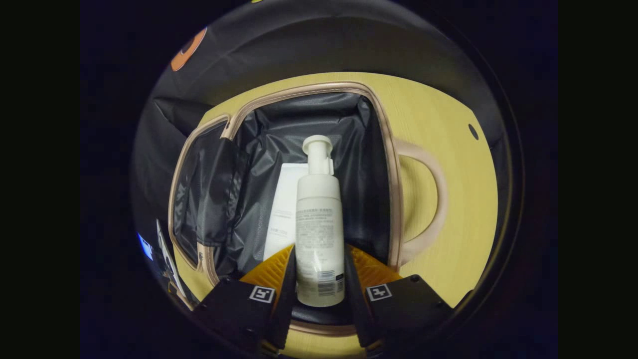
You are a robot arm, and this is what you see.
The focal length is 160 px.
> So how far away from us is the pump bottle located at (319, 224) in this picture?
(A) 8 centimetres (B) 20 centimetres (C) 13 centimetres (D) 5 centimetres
(C) 13 centimetres
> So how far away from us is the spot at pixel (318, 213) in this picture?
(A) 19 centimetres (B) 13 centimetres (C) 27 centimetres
(B) 13 centimetres
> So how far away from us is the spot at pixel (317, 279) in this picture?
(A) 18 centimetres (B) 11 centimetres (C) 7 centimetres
(B) 11 centimetres
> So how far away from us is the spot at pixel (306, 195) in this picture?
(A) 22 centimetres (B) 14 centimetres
(B) 14 centimetres
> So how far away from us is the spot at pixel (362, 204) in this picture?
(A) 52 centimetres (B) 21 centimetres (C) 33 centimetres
(B) 21 centimetres
